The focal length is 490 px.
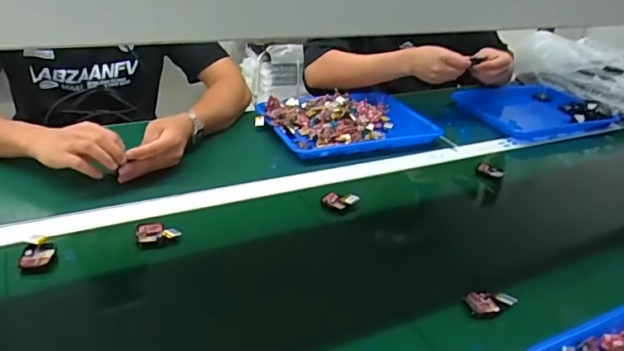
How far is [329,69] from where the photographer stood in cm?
114.0

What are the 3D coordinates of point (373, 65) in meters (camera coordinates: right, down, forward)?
(0.136, -0.241, 1.089)

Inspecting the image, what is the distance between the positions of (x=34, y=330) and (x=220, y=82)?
58.0 cm

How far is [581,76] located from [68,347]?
48.82 inches

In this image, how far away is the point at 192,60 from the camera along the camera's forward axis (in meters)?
1.074

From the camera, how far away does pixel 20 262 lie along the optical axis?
1.942ft

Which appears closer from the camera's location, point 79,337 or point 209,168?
point 79,337

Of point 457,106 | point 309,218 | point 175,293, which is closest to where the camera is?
point 175,293

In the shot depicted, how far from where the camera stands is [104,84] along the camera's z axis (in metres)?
1.034

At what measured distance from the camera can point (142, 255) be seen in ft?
2.098

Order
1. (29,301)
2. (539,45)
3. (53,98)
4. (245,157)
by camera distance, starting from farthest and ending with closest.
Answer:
(539,45) → (53,98) → (245,157) → (29,301)

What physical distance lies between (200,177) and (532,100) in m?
0.917

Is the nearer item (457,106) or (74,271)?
(74,271)

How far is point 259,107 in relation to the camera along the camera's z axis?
1020 mm

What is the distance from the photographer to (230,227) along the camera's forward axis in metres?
0.702

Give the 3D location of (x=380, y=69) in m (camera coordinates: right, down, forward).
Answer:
(0.150, -0.234, 1.086)

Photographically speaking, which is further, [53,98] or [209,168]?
[53,98]

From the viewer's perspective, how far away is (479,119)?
111.3 centimetres

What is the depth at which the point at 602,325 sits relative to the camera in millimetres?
568

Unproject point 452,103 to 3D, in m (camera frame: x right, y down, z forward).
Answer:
(0.339, -0.173, 1.195)

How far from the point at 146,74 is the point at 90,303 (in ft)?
1.924

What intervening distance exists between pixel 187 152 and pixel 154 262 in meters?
0.253

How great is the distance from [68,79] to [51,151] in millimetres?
356
